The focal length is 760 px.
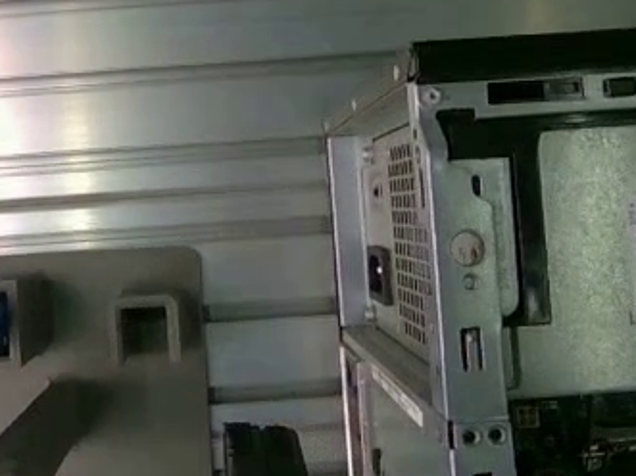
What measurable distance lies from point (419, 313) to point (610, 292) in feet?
0.25

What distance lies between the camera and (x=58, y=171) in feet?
1.19

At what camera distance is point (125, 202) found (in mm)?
368

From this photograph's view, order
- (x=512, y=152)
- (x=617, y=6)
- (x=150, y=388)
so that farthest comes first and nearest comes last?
1. (x=617, y=6)
2. (x=150, y=388)
3. (x=512, y=152)

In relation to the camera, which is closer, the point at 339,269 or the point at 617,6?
the point at 339,269

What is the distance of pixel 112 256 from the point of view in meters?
0.36

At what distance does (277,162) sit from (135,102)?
0.252ft

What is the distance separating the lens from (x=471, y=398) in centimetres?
21.2

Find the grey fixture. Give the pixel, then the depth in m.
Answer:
(97, 448), 0.365 m

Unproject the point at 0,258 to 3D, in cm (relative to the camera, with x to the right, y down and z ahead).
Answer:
(-15.5, 1.1, 35.8)

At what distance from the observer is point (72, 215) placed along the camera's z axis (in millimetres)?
364

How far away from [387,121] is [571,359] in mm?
110

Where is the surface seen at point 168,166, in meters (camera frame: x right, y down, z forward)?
(-0.074, -0.036, 0.370)

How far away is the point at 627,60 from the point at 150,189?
226mm

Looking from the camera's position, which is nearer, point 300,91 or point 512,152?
point 512,152

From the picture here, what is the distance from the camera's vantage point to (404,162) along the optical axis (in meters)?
0.29

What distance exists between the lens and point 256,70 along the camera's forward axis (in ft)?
1.23

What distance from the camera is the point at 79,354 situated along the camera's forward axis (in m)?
0.36
